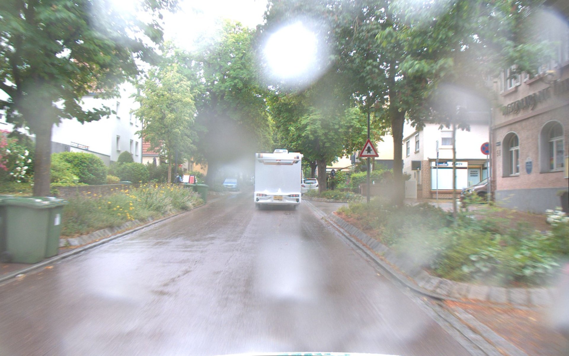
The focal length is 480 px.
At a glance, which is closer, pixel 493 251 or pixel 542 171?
pixel 493 251

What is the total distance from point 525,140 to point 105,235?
51.6ft

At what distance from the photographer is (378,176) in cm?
4295

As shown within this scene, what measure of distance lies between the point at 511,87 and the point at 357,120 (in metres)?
10.9

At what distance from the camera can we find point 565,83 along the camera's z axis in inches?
633

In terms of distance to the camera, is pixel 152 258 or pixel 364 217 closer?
pixel 152 258

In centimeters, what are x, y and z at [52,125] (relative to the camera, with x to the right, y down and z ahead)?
(-561, -112, 1131)

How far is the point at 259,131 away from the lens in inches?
1662

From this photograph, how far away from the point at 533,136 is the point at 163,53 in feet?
46.0

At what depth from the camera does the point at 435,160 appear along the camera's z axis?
3438cm

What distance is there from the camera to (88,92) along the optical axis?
42.0ft

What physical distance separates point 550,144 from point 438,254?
42.2 feet

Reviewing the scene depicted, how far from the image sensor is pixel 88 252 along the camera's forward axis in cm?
987

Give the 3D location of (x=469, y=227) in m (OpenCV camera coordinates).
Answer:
(2.99, 0.82, 7.92)

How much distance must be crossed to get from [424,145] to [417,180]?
329 cm

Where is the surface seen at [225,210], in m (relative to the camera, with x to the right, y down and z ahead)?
(-2.94, 1.57, 22.19)

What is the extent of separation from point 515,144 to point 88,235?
17308 mm

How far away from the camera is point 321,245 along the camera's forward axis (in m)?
11.0

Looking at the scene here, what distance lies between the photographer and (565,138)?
53.0 feet

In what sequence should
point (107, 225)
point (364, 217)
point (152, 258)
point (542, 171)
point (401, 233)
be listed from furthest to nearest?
1. point (542, 171)
2. point (364, 217)
3. point (107, 225)
4. point (401, 233)
5. point (152, 258)

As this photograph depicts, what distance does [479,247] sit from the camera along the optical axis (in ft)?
21.4

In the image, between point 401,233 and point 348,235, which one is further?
point 348,235

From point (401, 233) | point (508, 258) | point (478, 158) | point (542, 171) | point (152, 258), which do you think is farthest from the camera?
point (478, 158)
